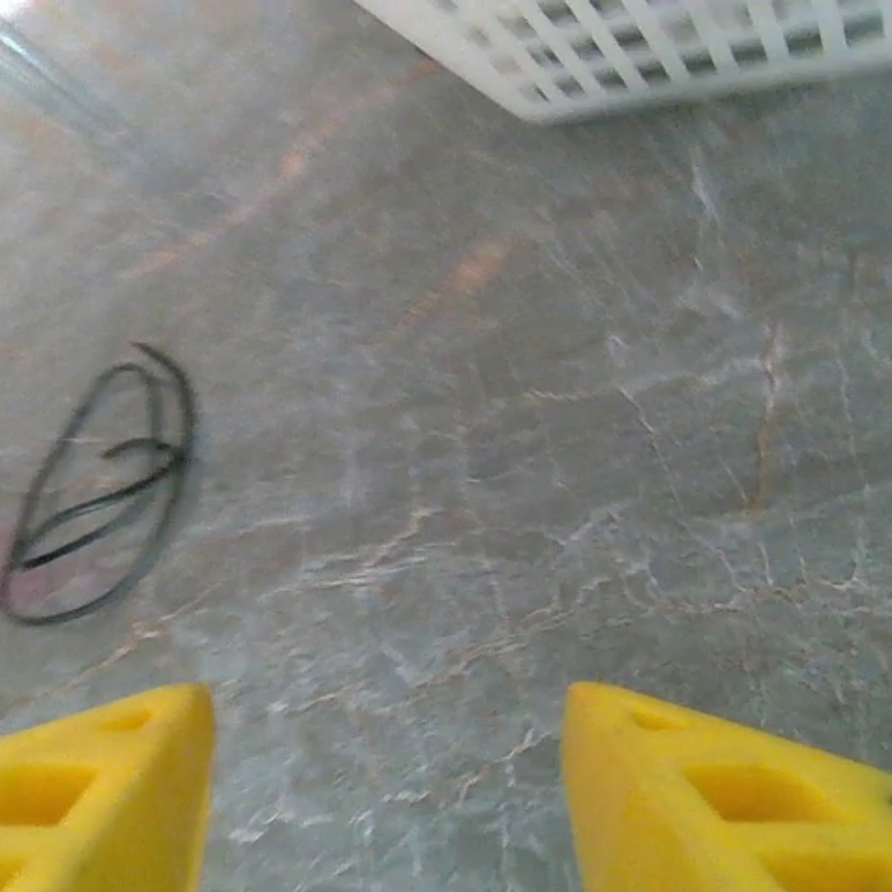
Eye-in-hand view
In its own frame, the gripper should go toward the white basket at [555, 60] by 4 centimetres right and 8 centimetres up.
